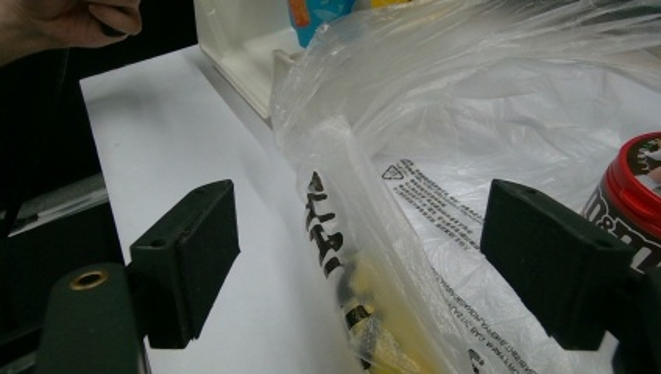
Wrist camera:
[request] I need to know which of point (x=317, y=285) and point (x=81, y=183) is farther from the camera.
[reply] Point (x=81, y=183)
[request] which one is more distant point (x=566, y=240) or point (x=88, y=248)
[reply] Point (x=88, y=248)
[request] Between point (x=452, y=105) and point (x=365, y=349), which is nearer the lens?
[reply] Point (x=365, y=349)
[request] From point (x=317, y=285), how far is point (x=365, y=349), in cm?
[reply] Roughly 8.5 cm
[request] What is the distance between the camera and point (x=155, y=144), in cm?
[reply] Roughly 33.3 cm
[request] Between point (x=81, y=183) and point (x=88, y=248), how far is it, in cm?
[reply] Roughly 112.9 cm
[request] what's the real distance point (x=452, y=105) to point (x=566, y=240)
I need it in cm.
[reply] Roughly 25.5 cm
